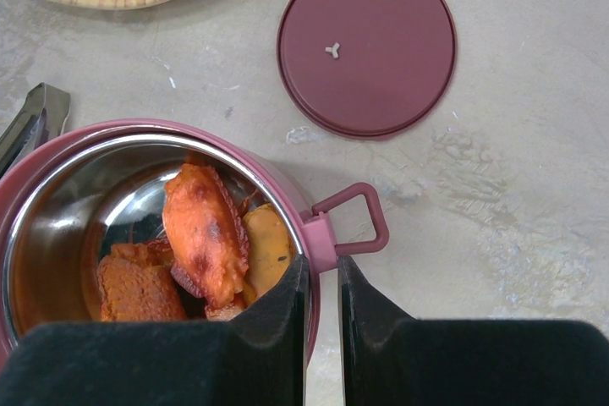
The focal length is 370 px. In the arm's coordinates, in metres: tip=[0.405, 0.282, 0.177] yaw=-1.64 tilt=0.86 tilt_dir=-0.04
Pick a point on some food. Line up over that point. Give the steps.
Food: at (205, 237)
Going straight down, the gripper lands at: (330, 272)
Error right in the image: about -0.055 m
Error up in the image: about 0.024 m
Image right, in the arm's axes = (cos(yaw), sin(yaw)) = (cos(-1.64), sin(-1.64)) = (-0.069, -0.998)
Image up, in the arm's axes = (-sin(yaw), cos(yaw)) = (0.998, -0.069)
Move = error right * image right + error up * image up = -0.055 * (-0.069, -0.998) + 0.024 * (0.998, -0.069) = (0.028, 0.053) m
New position = tip + move = (0.405, 0.282) + (0.028, 0.053) = (0.433, 0.335) m
Distance to move = sqrt(0.028^2 + 0.053^2) = 0.060 m
Lined up before the move (within 0.02 m)? 0.060 >= 0.02, so no
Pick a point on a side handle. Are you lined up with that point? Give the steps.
Side handle: at (357, 220)
Going straight down, the gripper lands at: (330, 272)
Error right in the image: about 0.023 m
Error up in the image: about 0.044 m
Image right, in the arm's axes = (cos(yaw), sin(yaw)) = (cos(-1.64), sin(-1.64)) = (-0.069, -0.998)
Image up, in the arm's axes = (-sin(yaw), cos(yaw)) = (0.998, -0.069)
Move = error right * image right + error up * image up = 0.023 * (-0.069, -0.998) + 0.044 * (0.998, -0.069) = (0.042, -0.026) m
New position = tip + move = (0.405, 0.282) + (0.042, -0.026) = (0.447, 0.256) m
Distance to move = sqrt(0.042^2 + (-0.026)^2) = 0.049 m
Lined up (within 0.02 m)? 0.049 >= 0.02, so no
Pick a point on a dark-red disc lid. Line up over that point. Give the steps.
Dark-red disc lid: at (366, 63)
Going straight down, the gripper lands at: (330, 272)
Error right in the image: about 0.032 m
Error up in the image: about 0.172 m
Image right, in the arm's axes = (cos(yaw), sin(yaw)) = (cos(-1.64), sin(-1.64)) = (-0.069, -0.998)
Image up, in the arm's axes = (-sin(yaw), cos(yaw)) = (0.998, -0.069)
Move = error right * image right + error up * image up = 0.032 * (-0.069, -0.998) + 0.172 * (0.998, -0.069) = (0.169, -0.044) m
New position = tip + move = (0.405, 0.282) + (0.169, -0.044) = (0.574, 0.238) m
Distance to move = sqrt(0.169^2 + (-0.044)^2) = 0.175 m
Lined up before the move (within 0.02 m)? 0.175 >= 0.02, so no
